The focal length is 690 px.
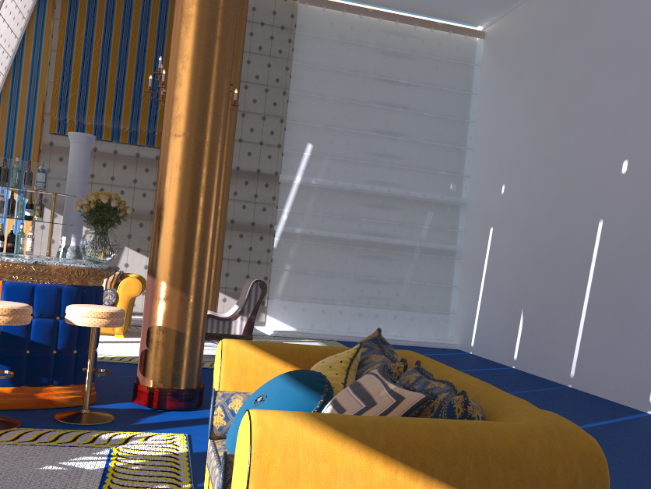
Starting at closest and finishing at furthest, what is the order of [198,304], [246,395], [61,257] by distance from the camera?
[246,395] < [198,304] < [61,257]

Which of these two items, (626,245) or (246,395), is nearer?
(246,395)

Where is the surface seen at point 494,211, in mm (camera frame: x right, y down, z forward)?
(2809, -542, 11405)

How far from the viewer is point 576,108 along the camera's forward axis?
30.7ft

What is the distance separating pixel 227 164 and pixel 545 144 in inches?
182

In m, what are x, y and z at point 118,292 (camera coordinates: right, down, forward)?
(-2.74, 0.63, 9.24)

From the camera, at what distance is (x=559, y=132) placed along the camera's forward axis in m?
9.72

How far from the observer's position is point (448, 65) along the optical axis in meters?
12.5

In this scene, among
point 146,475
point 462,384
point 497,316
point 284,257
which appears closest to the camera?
point 462,384

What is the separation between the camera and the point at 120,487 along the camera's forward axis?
11.5 ft

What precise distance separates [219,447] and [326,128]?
9518mm

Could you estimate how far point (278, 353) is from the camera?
10.6ft

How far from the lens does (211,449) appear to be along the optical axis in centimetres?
290

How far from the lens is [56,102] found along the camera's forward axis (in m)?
11.0

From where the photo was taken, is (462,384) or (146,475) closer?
(462,384)

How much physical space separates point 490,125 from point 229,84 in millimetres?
7334

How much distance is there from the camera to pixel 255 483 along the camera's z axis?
5.34ft

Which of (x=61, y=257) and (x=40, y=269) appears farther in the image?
(x=61, y=257)

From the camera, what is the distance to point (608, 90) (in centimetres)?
870

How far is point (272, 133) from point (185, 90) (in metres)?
6.56

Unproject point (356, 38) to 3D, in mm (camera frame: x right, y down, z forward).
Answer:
(534, -3560, 12077)

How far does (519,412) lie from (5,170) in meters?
5.98

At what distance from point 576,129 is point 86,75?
7477mm
